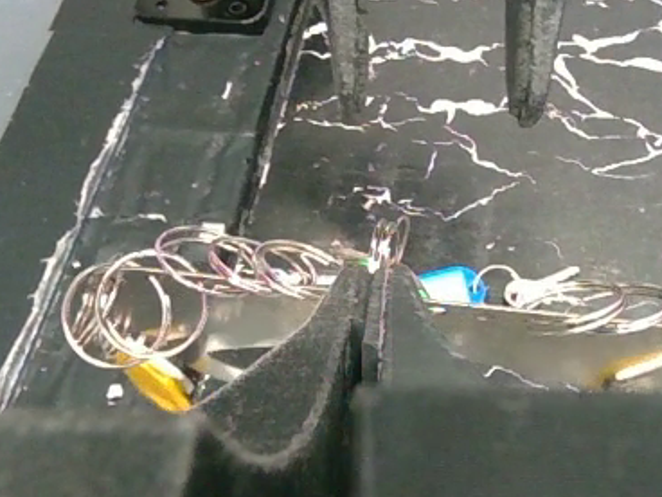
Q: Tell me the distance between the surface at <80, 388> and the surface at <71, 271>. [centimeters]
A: about 5.1 centimeters
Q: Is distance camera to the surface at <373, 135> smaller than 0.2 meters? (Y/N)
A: N
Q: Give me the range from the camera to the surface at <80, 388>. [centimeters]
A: about 31.2 centimeters
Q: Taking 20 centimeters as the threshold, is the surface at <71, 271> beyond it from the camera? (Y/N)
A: Y
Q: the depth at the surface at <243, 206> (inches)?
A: about 13.6 inches
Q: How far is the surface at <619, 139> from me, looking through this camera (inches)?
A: about 13.1 inches
